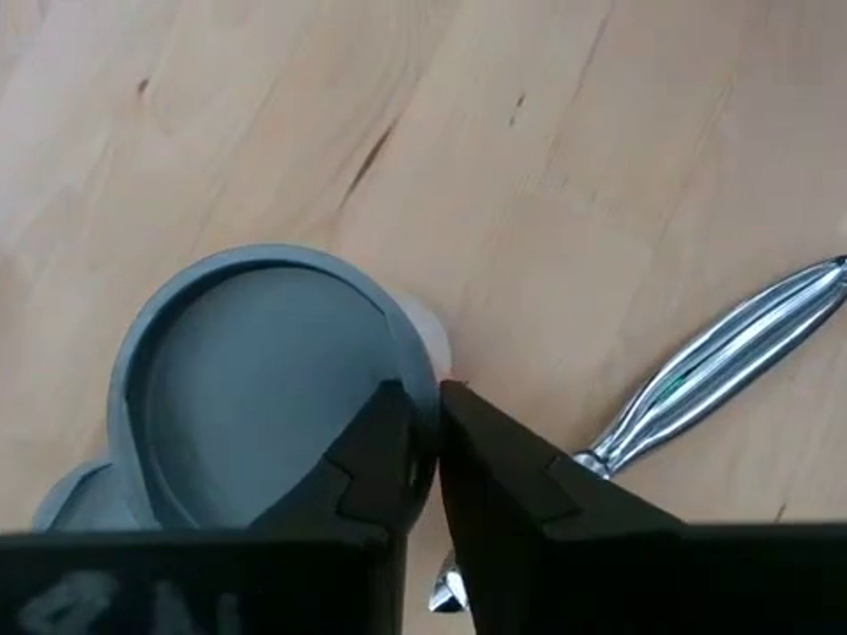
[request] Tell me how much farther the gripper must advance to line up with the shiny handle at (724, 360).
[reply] 6.1 centimetres.
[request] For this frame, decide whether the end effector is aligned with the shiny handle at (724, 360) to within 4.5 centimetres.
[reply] No.
